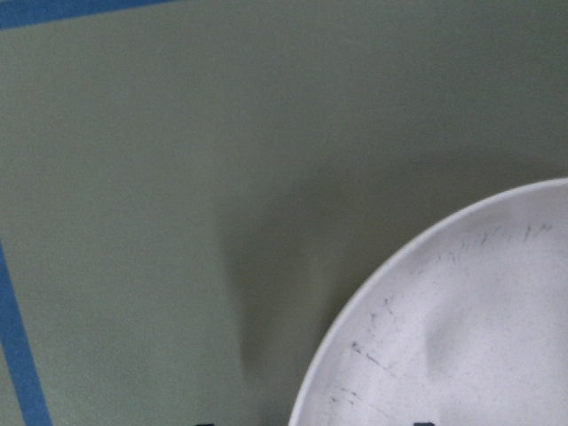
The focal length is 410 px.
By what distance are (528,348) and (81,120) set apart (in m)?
0.205

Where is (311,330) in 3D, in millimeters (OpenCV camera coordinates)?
(11, 49, 175)

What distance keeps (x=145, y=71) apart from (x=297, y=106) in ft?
0.198

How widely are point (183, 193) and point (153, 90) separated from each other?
0.135 ft

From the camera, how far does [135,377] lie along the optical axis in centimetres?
16.9

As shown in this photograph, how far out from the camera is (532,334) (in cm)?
17.5

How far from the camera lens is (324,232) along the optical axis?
172 millimetres

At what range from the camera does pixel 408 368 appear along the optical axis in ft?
0.563

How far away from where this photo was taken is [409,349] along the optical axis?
0.171 metres

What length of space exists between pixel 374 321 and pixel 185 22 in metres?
0.138

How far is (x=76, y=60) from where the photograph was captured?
0.510ft

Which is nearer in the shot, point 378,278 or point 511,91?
point 378,278

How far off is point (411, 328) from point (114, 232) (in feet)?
0.412

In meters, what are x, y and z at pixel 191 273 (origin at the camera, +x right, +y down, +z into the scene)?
(-0.038, 0.024, 0.168)

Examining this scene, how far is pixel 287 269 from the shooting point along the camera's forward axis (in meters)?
0.172

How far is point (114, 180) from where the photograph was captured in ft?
0.528

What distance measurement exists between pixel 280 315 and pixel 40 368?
9.8 centimetres

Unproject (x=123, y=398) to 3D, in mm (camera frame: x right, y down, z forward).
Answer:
(-66, 75, 169)

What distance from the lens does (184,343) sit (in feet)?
0.556
